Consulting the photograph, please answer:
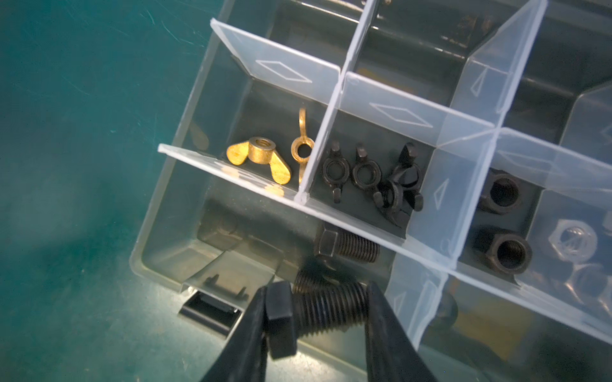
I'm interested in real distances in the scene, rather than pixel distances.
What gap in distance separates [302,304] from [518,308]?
0.161 metres

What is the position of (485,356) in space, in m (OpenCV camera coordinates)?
(0.122, 0.108, 0.144)

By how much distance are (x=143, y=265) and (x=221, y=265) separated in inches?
1.63

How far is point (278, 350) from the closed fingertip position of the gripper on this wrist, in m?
0.023

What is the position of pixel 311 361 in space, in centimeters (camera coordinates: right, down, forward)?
(0.5, 11.8, 15.3)

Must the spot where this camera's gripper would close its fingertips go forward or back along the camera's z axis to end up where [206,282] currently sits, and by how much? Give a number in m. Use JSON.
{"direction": "forward", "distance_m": 0.024}

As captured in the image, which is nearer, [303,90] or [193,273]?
[193,273]

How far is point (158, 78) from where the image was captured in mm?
168

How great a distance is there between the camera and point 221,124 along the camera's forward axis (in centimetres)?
14.7

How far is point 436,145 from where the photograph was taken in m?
0.143

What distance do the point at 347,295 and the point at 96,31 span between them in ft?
0.845

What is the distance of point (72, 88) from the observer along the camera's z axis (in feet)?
0.568

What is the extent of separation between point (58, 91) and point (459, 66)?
1.016 feet

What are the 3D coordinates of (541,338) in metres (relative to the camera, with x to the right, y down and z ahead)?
(0.157, 0.095, 0.142)

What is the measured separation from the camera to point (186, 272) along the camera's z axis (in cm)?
12.4

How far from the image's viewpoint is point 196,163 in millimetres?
101

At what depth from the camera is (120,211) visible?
16.8cm

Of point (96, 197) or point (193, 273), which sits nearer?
point (193, 273)

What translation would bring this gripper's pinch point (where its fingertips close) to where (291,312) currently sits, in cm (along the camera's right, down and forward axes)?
(-1.0, -0.8, -1.7)

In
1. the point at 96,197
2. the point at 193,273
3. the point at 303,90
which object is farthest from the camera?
the point at 96,197

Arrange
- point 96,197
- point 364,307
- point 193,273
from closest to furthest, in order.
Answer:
point 364,307 → point 193,273 → point 96,197

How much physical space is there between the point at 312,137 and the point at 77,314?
224mm

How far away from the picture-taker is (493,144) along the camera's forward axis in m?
0.096

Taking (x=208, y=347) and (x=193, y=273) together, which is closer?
(x=193, y=273)

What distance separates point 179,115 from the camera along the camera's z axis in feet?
0.545

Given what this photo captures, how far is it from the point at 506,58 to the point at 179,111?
0.671 ft

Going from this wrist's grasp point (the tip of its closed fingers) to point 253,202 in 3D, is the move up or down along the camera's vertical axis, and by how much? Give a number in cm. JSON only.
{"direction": "up", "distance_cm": 3.9}
